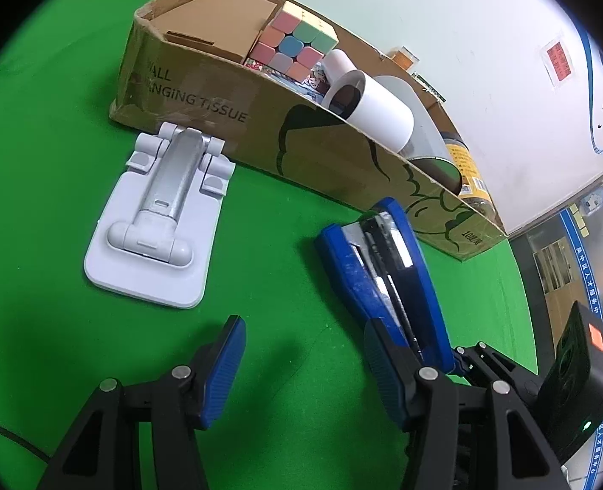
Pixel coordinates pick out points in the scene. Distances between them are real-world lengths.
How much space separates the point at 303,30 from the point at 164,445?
0.842 ft

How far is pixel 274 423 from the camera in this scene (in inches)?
4.55

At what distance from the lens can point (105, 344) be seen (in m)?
0.090

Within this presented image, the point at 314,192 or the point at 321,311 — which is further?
the point at 314,192

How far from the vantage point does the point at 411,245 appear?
0.507 feet

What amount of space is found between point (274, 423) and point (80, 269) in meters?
0.129

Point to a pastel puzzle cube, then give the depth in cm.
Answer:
(296, 46), 17.4 cm

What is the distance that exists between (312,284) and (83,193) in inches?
6.19

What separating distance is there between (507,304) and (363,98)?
0.496m

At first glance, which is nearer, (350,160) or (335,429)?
(335,429)

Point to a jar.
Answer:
(470, 167)

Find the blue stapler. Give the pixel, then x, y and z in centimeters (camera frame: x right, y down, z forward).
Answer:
[381,273], at (5.2, 1.8, 16.3)

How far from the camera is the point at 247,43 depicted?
5.51 inches

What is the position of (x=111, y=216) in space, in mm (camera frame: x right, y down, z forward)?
(-96, -15, 106)

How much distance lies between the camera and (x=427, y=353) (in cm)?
16.0

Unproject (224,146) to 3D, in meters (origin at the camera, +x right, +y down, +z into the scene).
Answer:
(-0.052, -0.066, 0.162)

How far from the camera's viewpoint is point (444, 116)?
41.6cm

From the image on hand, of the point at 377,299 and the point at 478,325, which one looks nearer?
the point at 377,299

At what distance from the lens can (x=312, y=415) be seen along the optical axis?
0.421ft

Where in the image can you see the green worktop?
(48, 171)

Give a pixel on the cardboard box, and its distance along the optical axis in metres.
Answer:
(226, 111), 0.138 metres

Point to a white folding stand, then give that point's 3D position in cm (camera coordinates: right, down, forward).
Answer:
(156, 222), at (-6.8, -1.1, 10.9)

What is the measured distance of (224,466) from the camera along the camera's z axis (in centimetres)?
9.1
